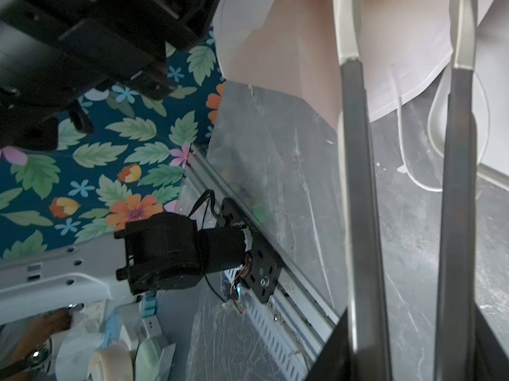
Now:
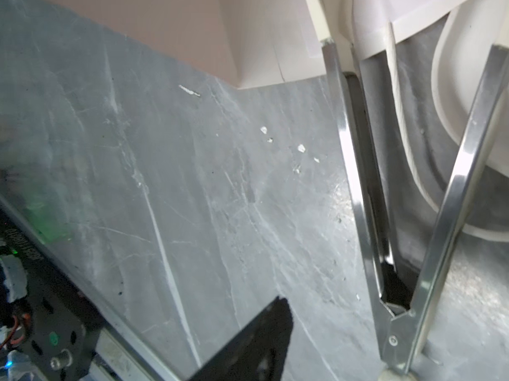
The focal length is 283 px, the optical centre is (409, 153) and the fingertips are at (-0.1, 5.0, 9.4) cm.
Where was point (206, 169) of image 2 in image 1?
[335, 178]
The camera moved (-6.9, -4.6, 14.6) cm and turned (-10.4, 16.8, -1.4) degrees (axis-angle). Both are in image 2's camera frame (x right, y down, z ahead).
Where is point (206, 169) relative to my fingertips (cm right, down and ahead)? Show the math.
Match in image 1: (335, 178)
Lens distortion: small
Without the rotation = (335, 178) rotated by (10.4, -16.8, 1.4) degrees = (236, 123)
Parallax in y = 123 - 169 = -46 px
Pixels from centre = 123 - 153 = -30 px
Depth = (focal length * move down - pixels from centre * move ahead) / parallax = (283 * (-4.6) - (-30) * 14.6) / (-46) = (-1301.8 - (-438)) / (-46) = -863.8 / (-46) = 18.8 cm
Right of the camera = (x - centre x) * depth / focal length = (206 - 409) * 18.8 / 283 = -13.5 cm
Down from the camera = (y - centre y) * depth / focal length = (169 - 153) * 18.8 / 283 = 1.1 cm
Offset = (right, down, depth) - fingertips = (-13.5, 1.1, 18.8) - (-0.1, 5.0, 9.4) = (-13.4, -3.9, 9.4) cm
Between the fingers? no
